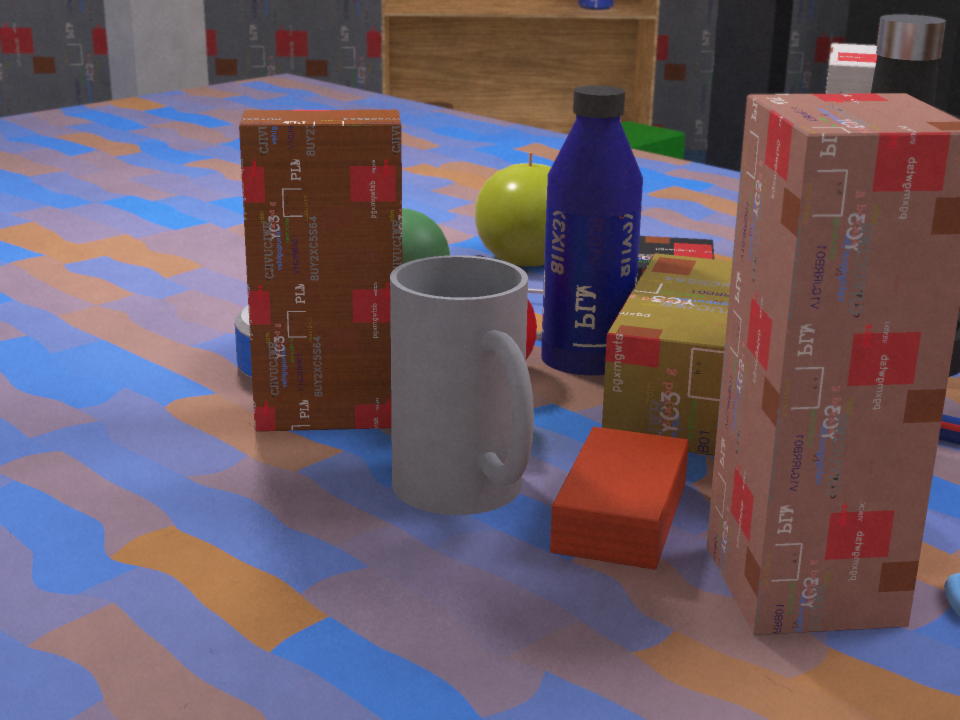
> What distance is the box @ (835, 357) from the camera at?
Around 20.7 inches
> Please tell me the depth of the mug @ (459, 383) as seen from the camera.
Around 25.1 inches
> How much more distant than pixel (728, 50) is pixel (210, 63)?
Around 23.6 inches
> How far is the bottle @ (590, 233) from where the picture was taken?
Around 31.3 inches
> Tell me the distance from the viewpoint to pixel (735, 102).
Around 143.6 inches
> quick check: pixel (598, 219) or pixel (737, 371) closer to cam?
Pixel (737, 371)
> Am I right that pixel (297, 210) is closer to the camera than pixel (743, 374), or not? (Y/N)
N
